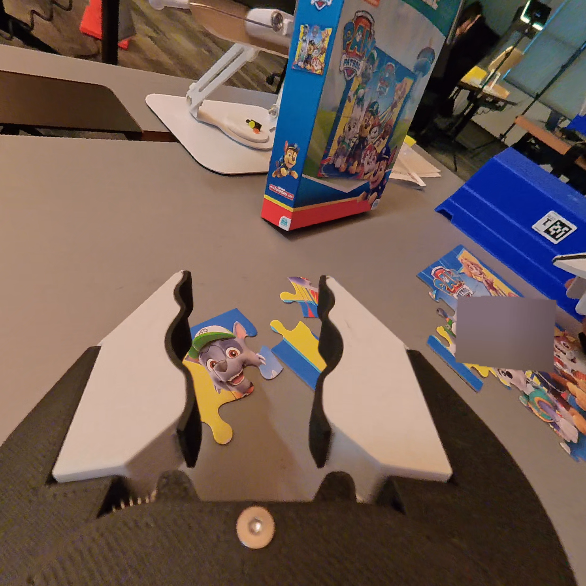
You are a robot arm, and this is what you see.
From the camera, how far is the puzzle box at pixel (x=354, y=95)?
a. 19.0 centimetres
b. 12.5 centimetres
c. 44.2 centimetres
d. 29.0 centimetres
d.
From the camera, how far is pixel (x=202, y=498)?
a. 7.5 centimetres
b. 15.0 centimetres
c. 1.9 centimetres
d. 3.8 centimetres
b.
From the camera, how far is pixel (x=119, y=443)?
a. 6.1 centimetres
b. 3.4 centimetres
a.
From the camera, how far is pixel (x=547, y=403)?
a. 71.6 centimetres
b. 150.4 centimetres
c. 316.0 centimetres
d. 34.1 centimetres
d.
